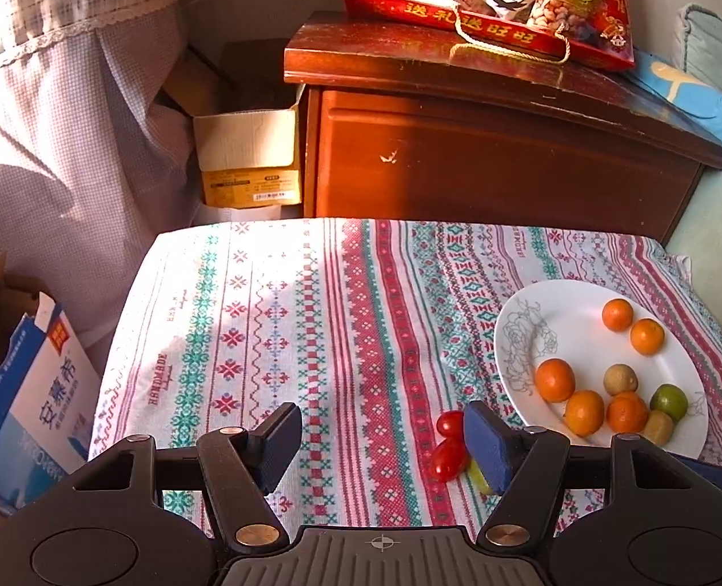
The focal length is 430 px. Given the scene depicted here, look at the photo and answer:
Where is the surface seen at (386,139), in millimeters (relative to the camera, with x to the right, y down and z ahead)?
(21, -135, 359)

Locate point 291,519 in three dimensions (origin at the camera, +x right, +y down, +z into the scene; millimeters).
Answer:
(-39, 121, 204)

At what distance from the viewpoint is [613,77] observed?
0.481m

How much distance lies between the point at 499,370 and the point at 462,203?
0.628ft

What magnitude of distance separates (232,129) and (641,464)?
1.651 feet

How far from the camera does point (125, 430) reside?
22.7cm

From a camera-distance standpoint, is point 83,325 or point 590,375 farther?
point 83,325

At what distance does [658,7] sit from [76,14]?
0.916 meters

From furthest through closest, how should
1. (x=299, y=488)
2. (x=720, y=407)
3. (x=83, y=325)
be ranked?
(x=83, y=325) > (x=720, y=407) > (x=299, y=488)

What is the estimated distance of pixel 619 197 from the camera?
402mm

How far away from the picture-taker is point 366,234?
377mm

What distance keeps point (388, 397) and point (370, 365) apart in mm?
25

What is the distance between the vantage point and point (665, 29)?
21.59 inches

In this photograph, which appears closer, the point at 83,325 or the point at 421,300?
the point at 421,300

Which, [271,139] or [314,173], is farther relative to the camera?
[271,139]

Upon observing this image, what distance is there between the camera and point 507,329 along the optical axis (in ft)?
1.014

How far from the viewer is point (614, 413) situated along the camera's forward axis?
24.9 centimetres

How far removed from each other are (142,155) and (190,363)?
0.289 meters

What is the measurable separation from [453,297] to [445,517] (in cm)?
18.3

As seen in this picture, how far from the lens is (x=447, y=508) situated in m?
0.220

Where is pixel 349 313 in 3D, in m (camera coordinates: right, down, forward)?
(-0.009, 0.016, 0.325)

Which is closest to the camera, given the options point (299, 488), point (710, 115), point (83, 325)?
point (299, 488)

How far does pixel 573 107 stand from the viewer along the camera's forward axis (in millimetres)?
319
